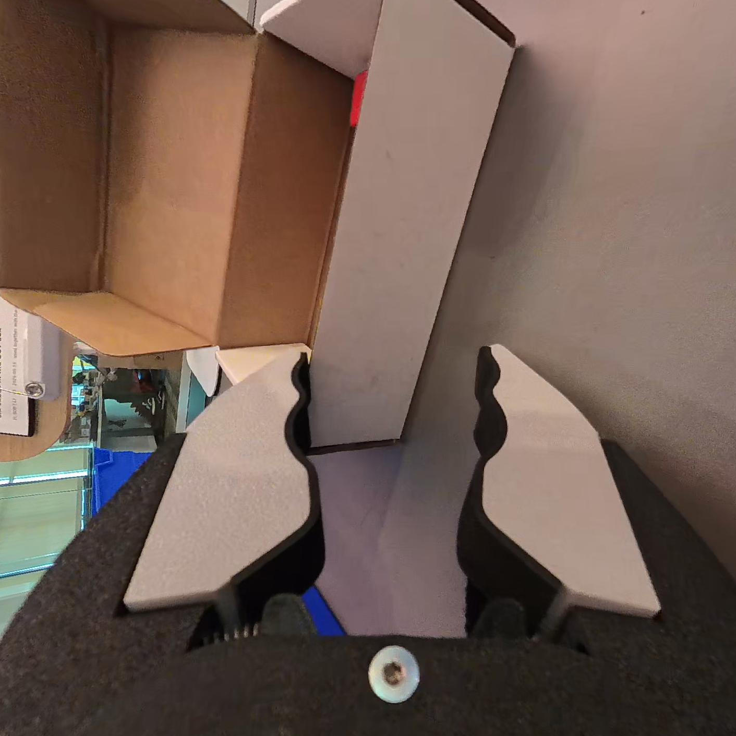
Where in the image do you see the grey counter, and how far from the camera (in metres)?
(685,257), 0.094 metres

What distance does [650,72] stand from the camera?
10.3 cm

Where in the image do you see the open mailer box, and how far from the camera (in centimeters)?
(181,182), 22.9 centimeters

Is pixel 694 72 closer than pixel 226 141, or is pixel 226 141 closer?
pixel 694 72

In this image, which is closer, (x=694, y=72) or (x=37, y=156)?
(x=694, y=72)

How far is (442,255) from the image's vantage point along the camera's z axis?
15.5cm

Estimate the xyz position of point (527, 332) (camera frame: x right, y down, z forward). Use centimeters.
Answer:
(5.1, -1.1, 13.0)

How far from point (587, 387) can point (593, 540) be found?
0.058 meters

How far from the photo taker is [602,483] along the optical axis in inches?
3.00

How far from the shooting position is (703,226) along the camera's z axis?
0.091 meters

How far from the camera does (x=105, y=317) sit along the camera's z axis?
0.812 feet

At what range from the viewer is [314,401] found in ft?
0.497

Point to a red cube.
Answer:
(359, 98)

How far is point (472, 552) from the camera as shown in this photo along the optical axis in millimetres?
74

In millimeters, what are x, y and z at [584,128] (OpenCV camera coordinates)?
(62, -68, 117)

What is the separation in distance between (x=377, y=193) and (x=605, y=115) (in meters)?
0.067

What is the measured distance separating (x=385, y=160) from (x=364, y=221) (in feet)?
0.062

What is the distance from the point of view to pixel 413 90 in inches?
4.97

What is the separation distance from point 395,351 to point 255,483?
0.092 meters

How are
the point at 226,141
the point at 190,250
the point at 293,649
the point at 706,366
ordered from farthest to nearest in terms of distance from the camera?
the point at 190,250 → the point at 226,141 → the point at 706,366 → the point at 293,649
